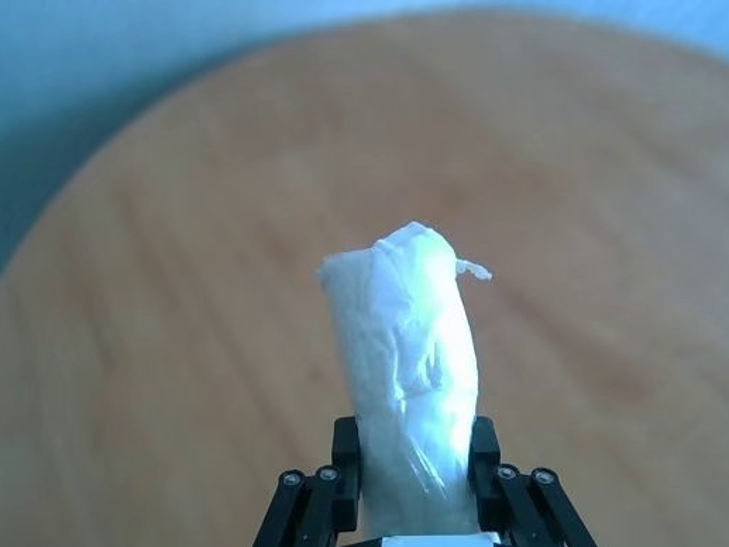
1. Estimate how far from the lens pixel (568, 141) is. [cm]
about 37.1 centimetres
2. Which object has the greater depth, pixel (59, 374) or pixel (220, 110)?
pixel (220, 110)
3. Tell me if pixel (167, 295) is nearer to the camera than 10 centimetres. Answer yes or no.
no
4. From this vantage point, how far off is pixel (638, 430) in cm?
about 25.7 centimetres
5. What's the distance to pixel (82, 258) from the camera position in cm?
about 31.3 centimetres
